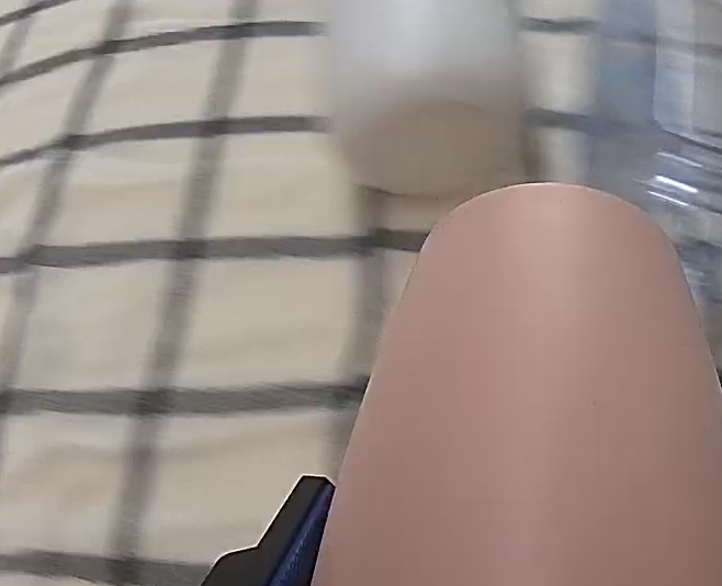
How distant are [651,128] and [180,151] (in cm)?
16.1

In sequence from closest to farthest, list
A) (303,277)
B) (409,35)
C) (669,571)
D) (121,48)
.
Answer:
(669,571), (409,35), (303,277), (121,48)

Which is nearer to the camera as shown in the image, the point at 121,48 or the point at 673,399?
the point at 673,399

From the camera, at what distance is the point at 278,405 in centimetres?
19.1

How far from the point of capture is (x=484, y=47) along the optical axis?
0.183 m

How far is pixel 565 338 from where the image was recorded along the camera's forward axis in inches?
3.74

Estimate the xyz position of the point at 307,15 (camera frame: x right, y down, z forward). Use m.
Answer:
(-0.027, -0.115, 0.268)

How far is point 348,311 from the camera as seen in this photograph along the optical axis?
203 millimetres

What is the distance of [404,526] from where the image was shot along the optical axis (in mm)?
83

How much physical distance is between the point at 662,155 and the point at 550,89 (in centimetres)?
8.6

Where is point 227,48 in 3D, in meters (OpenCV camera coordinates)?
(-0.059, -0.098, 0.262)

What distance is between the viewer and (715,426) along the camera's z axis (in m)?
0.091

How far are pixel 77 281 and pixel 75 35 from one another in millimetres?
134

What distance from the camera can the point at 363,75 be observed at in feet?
0.595

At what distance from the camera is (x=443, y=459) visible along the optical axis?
0.284 ft

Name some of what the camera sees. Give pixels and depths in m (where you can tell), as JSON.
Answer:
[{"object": "pink cup", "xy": [539, 503], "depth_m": 0.077}, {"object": "white cup", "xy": [424, 86], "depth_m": 0.179}, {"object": "clear plastic bottle", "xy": [687, 97]}, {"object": "checked tablecloth", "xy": [51, 338], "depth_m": 0.207}]

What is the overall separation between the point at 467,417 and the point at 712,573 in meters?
0.039

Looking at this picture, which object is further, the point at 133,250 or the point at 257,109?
the point at 257,109
